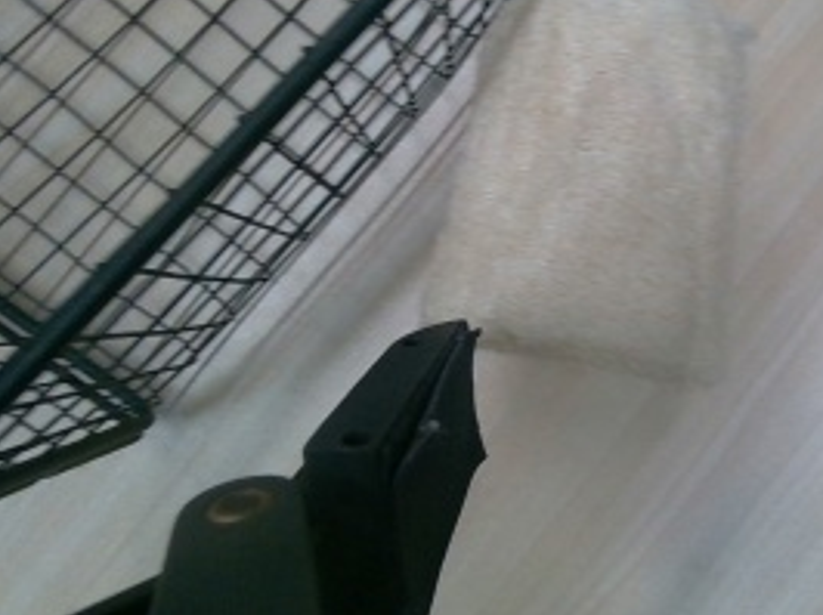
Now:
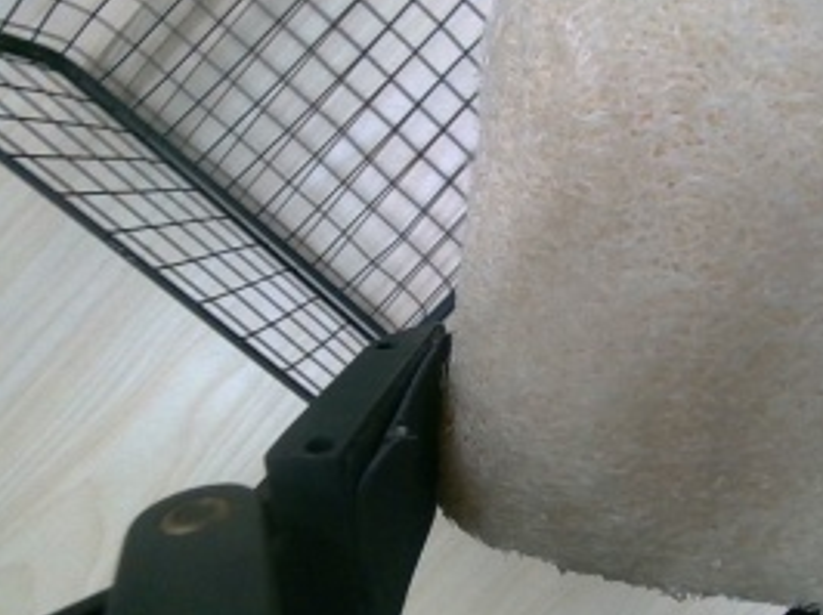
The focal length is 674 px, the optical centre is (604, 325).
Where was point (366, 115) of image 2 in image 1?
[92, 73]
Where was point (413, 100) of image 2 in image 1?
[166, 49]
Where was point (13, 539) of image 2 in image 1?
out of view
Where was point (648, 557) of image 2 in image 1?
moved
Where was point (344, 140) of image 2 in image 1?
[59, 110]
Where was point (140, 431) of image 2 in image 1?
out of view
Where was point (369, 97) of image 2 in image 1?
[96, 45]
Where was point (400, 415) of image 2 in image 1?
on the gripper
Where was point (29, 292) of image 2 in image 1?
out of view
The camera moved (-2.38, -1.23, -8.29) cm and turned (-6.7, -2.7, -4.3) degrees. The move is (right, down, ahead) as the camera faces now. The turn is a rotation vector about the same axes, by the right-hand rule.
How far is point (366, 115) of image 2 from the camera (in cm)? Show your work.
Same point in image 1: (92, 73)
Lens distortion: small
With the camera's turn undone = (92, 73) rotated by (6.7, 2.7, 4.3) degrees = (138, -49)
Disparity in x = 138 − 366 = -228 px
Pixels from centre = 138 − 604 = -466 px
Depth = (focal length × move right − pixels from centre × move ahead) / disparity = (674 × (-2.38) − (-466) × (-8.29)) / (-228) = (-1604.12 − 3863.14) / (-228) = -5467.26 / (-228) = 24.0 cm
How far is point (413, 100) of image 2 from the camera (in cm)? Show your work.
Same point in image 1: (166, 49)
Lens distortion: small
With the camera's turn undone = (166, 49) rotated by (6.7, 2.7, 4.3) degrees = (211, -71)
Disparity in x = 211 − 413 = -202 px
Pixels from centre = 211 − 604 = -393 px
Depth = (focal length × move right − pixels from centre × move ahead) / disparity = (674 × (-2.38) − (-393) × (-8.29)) / (-202) = (-1604.12 − 3257.97) / (-202) = -4862.09 / (-202) = 24.1 cm
